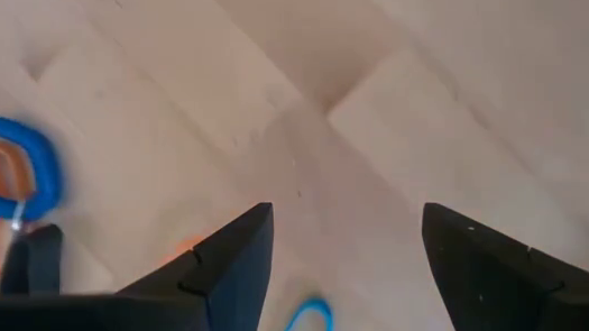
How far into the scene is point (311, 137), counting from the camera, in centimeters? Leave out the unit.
16.0
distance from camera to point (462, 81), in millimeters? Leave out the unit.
141
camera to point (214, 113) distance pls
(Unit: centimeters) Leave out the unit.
17.0
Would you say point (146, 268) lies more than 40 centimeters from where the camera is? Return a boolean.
false
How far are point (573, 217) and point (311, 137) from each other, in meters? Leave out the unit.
0.112
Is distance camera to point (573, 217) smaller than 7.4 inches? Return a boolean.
true
